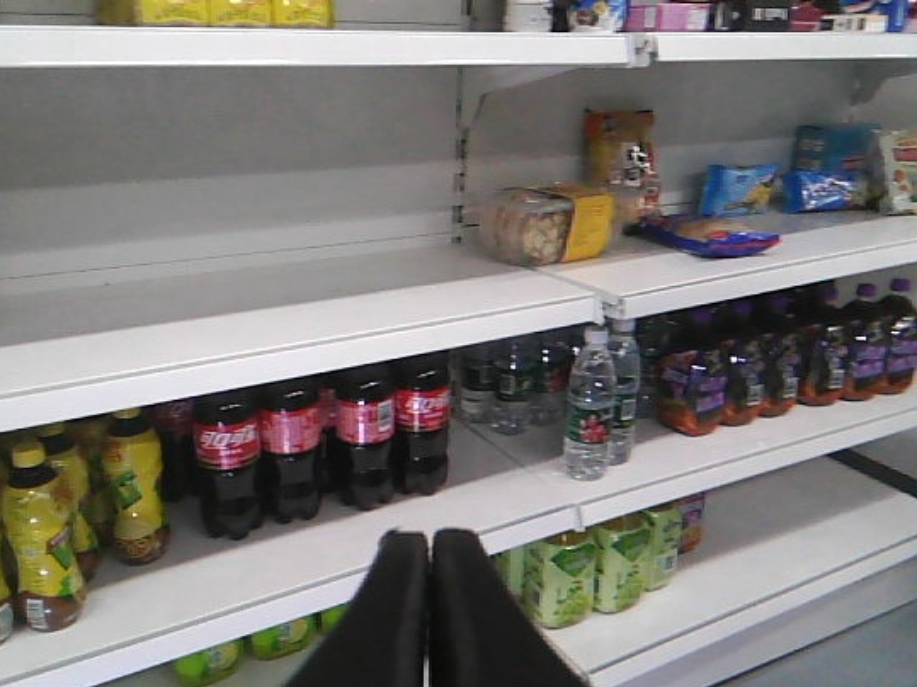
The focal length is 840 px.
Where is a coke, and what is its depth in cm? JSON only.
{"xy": [227, 417], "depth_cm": 100.1}
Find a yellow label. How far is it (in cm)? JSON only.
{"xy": [38, 514], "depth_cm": 84.7}
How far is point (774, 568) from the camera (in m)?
1.445
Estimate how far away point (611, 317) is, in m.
1.045
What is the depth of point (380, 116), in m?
1.188
